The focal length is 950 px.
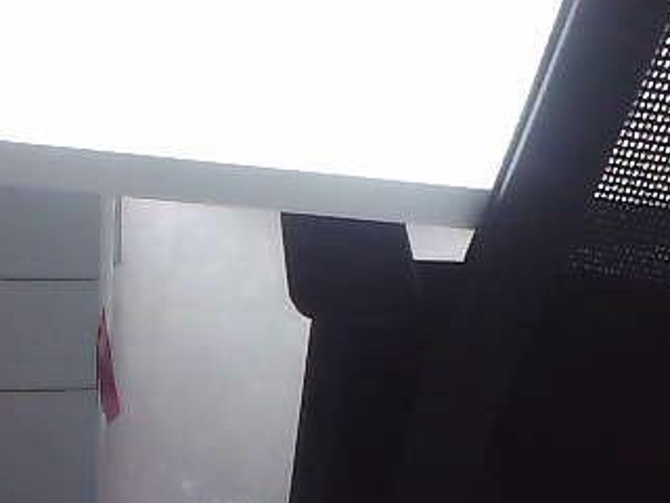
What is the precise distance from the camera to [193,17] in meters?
0.594

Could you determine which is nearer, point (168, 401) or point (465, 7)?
point (465, 7)

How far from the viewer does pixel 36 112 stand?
47.9 centimetres

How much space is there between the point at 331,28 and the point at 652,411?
30.5 centimetres

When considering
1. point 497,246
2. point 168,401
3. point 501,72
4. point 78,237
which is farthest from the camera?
point 168,401

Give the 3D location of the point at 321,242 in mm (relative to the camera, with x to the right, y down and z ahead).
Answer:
(-8, -6, 561)

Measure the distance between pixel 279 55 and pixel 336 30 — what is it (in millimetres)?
60

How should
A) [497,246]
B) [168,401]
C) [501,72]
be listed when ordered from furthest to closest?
[168,401] → [501,72] → [497,246]

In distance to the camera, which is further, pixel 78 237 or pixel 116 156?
pixel 78 237

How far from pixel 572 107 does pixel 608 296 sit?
11.4cm

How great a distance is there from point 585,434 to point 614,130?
196 mm

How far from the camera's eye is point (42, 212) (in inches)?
29.95

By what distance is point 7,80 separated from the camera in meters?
0.501

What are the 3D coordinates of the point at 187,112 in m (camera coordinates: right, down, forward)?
(-0.077, -0.073, 0.497)

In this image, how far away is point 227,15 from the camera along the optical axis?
60.5cm

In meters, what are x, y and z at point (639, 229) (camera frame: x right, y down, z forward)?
(0.136, -0.010, 0.421)

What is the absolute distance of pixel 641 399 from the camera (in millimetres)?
494

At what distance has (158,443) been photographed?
1.220 m

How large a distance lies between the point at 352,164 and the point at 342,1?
0.221m

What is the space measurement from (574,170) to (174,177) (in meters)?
0.192

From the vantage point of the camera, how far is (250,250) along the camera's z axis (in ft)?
5.080

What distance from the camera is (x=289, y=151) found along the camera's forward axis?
47.6 centimetres

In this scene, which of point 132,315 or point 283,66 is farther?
point 132,315
